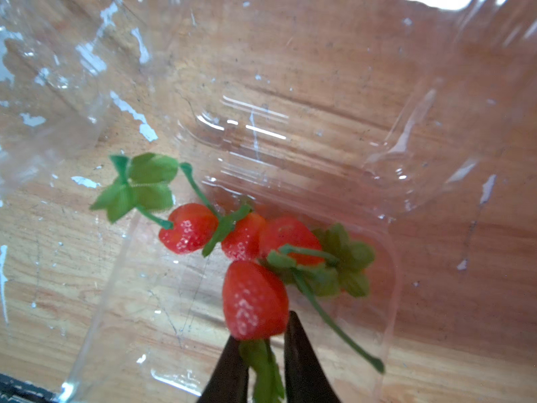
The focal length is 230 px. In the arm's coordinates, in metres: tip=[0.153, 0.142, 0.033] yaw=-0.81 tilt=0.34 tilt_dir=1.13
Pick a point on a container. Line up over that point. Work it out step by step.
Container: at (253, 133)
Where the gripper would land: (271, 326)
Gap right in the picture ≈ -0.010 m
Gap up in the picture ≈ 0.076 m
Picture right, in the arm's axes = (cos(yaw), sin(yaw)) = (cos(-0.81), sin(-0.81)) = (0.689, -0.724)
Picture up, in the arm's axes = (-sin(yaw), cos(yaw)) = (0.724, 0.689)
Move = gap right × picture right + gap up × picture up = -0.010 × (0.689, -0.724) + 0.076 × (0.724, 0.689) = (0.048, 0.060) m
New position = tip + move = (0.153, 0.142) + (0.048, 0.060) = (0.201, 0.202) m
Length of the move = √(0.048² + 0.060²) = 0.077 m
Lined up before moving (within 0.02 m)? 0.077 ≥ 0.02, so no
